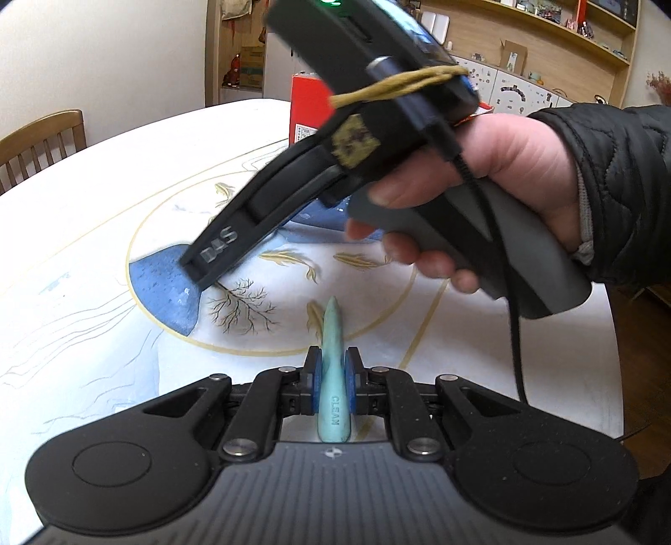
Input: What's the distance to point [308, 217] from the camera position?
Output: Around 27.4 cm.
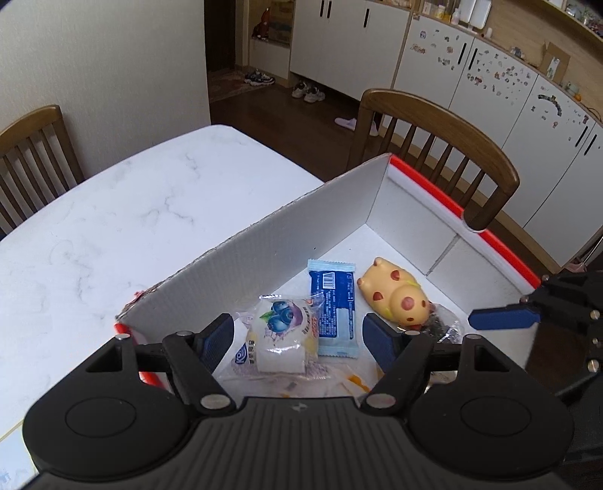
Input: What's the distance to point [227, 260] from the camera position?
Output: Around 19.1 cm.
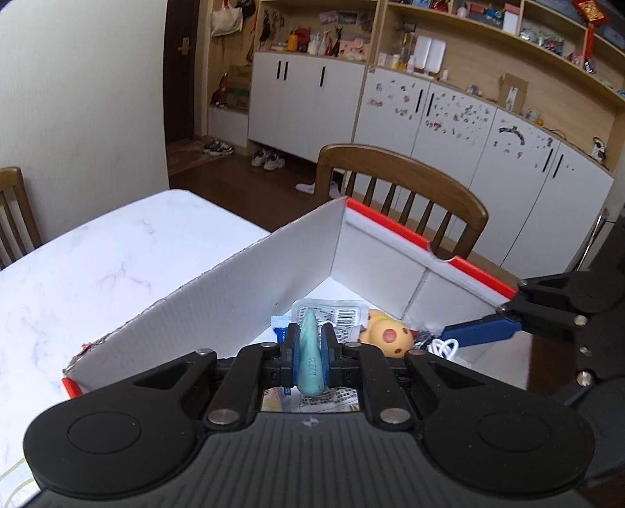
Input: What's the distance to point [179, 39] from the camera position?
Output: Around 195.6 cm.
